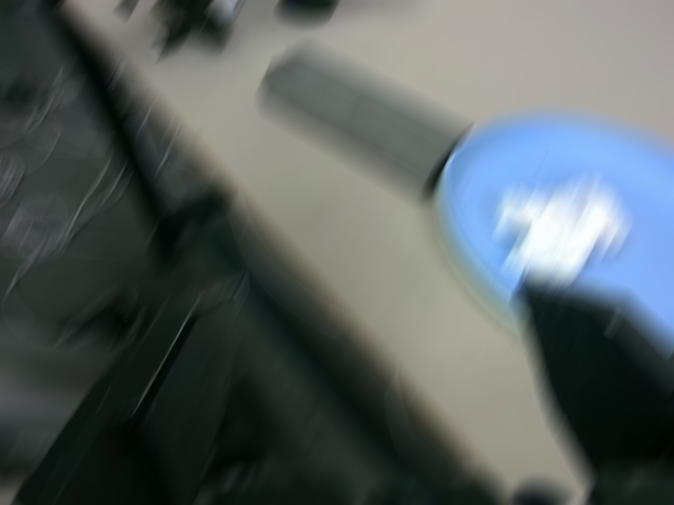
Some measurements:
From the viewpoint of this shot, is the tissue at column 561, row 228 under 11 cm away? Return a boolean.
False
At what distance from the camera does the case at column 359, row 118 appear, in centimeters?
28.1 cm.
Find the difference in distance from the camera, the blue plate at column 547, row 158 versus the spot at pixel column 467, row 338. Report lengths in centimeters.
6.5 cm farther.
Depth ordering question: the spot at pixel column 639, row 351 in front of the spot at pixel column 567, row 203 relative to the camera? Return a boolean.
True
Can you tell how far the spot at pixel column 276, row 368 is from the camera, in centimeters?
Approximately 86.5 cm.
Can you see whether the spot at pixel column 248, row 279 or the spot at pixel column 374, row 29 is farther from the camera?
The spot at pixel column 248, row 279, it's more distant.
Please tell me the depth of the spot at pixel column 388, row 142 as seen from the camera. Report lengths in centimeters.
It's about 27.1 cm away.
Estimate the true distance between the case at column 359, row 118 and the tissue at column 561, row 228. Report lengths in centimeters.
My estimate is 14.4 cm.
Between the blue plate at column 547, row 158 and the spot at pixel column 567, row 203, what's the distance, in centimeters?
My estimate is 5.8 cm.
